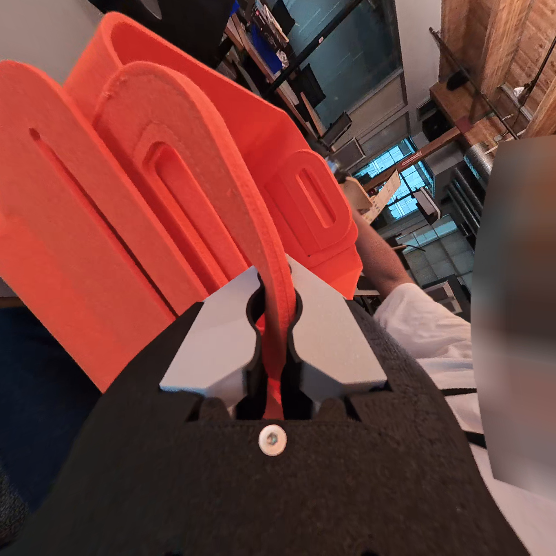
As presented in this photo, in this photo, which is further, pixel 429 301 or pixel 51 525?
pixel 429 301

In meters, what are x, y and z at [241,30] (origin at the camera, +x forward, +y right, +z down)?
(1.716, -0.265, -1.820)

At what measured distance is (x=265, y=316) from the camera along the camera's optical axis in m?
0.116

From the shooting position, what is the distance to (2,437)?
293mm

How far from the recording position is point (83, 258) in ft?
0.502

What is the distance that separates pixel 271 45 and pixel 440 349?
2.348 metres

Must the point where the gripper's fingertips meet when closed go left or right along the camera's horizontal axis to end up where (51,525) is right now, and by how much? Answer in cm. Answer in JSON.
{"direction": "left", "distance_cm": 4.0}

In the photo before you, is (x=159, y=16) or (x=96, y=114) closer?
(x=96, y=114)

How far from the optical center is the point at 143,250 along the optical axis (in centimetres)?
13.7

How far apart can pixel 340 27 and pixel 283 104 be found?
110.96 inches

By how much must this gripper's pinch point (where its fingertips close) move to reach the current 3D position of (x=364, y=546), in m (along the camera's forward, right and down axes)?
(-0.115, 0.014, 0.057)

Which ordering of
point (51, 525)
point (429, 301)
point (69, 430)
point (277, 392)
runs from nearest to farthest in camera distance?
point (51, 525)
point (277, 392)
point (69, 430)
point (429, 301)

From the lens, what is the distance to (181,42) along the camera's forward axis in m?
0.949

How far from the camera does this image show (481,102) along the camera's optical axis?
4200mm

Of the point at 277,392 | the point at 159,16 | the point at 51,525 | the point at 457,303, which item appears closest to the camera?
the point at 51,525

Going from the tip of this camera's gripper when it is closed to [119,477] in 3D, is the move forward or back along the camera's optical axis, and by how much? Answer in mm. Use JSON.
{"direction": "back", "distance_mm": 108}

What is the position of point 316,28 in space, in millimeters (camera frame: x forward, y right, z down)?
(3560, 581, -3803)

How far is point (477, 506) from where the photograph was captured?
43 mm

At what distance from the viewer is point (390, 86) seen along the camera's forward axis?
4.876 meters

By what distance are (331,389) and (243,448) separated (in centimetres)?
2.8

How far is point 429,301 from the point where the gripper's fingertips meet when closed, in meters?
0.494

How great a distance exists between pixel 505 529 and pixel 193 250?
14.8 centimetres

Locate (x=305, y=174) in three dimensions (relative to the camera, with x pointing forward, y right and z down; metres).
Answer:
(0.349, 0.041, -0.154)

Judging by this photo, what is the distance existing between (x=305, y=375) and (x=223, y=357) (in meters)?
0.026

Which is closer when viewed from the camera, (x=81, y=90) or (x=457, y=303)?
(x=81, y=90)

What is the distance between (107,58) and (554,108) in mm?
4882

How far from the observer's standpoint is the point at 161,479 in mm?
44
